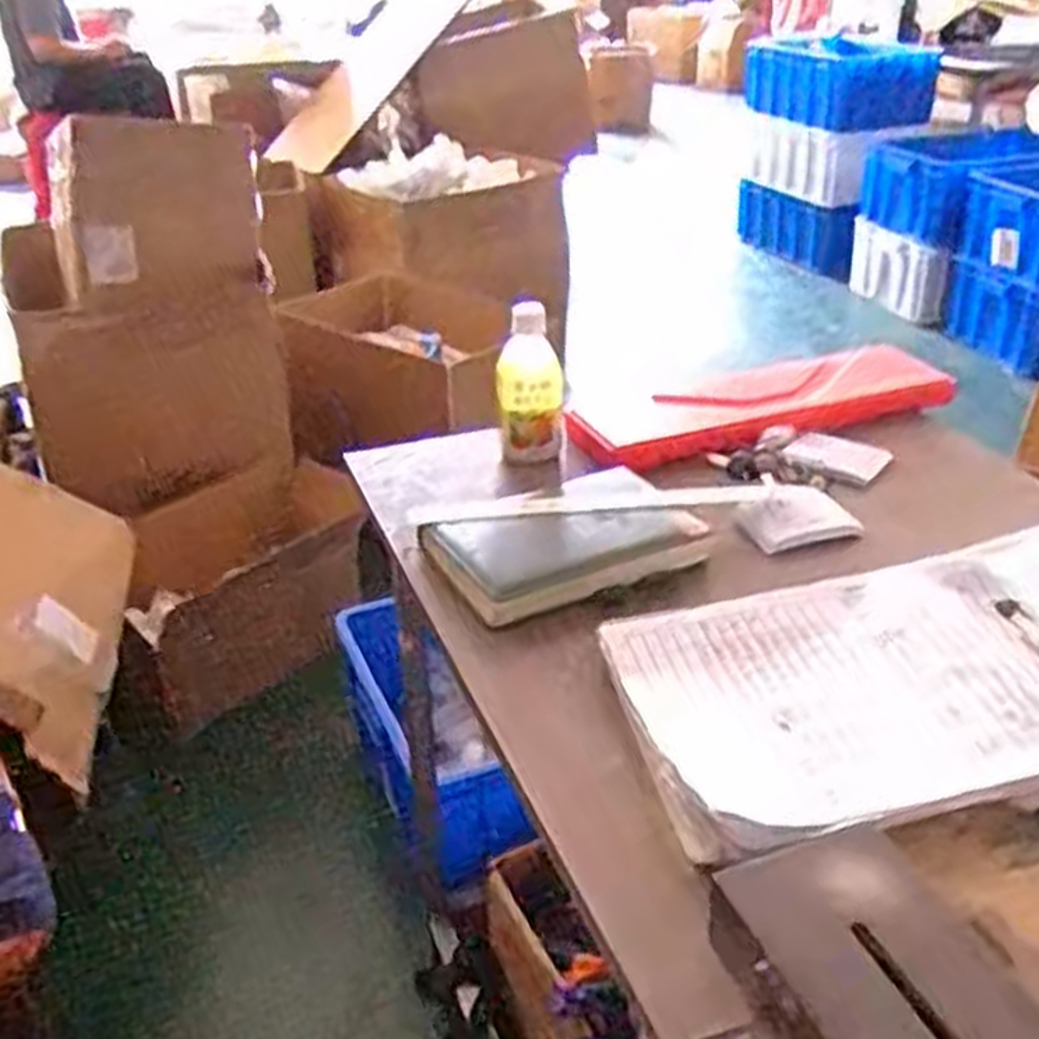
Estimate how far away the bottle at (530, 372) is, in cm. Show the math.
Opposite edges: (530, 300), (528, 464)
Real span ≈ 16.1 cm
Span in pixels = √((530 − 528)² + (464 − 300)²) = 164 px
Focal length ≈ 1080 px
Depth = focal length × real span ÷ span in pixels = 1080 × 16.1 ÷ 164 = 106.0 cm
